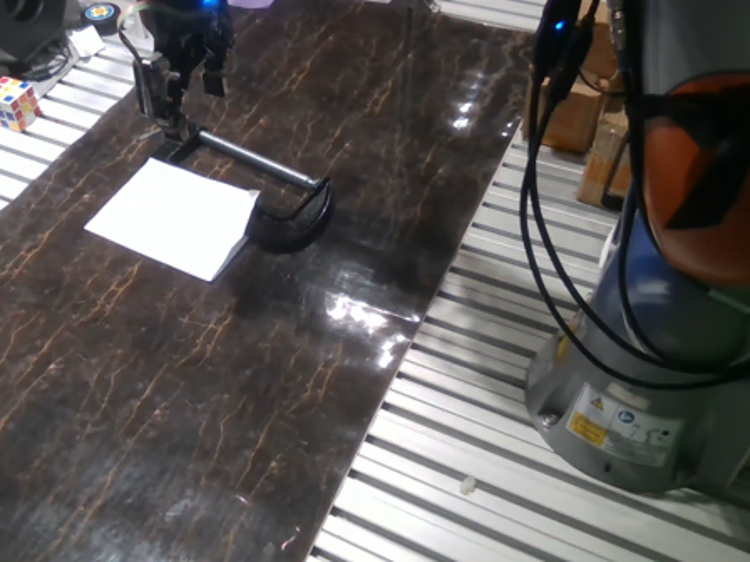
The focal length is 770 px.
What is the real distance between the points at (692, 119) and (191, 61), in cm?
45.7
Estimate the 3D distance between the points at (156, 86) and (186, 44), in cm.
5.8
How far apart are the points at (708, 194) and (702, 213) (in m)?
0.013
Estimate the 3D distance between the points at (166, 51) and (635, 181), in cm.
43.1
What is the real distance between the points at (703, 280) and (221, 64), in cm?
52.5
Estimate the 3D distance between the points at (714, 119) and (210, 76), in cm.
52.4
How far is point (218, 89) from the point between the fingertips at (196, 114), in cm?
4.2
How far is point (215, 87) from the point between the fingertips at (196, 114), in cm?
4.2
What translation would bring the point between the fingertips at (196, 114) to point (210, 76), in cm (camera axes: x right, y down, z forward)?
1.3, -4.4, 1.0
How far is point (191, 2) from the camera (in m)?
0.695
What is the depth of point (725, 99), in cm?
45.1
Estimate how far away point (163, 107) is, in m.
0.741
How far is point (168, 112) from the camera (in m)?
0.763
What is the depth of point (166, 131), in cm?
78.2
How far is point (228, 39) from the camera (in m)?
0.813
